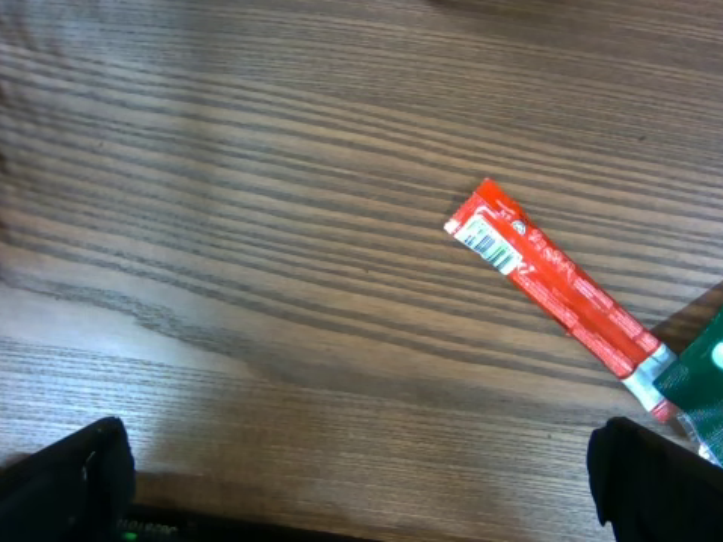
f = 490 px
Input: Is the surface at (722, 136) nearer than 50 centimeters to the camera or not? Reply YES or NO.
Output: YES
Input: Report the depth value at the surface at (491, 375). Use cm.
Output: 25.7 centimeters
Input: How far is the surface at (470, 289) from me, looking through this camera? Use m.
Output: 0.252 meters
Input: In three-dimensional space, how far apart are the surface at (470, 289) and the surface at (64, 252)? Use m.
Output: 0.212 meters
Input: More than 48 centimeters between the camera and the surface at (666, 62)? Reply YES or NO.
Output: NO
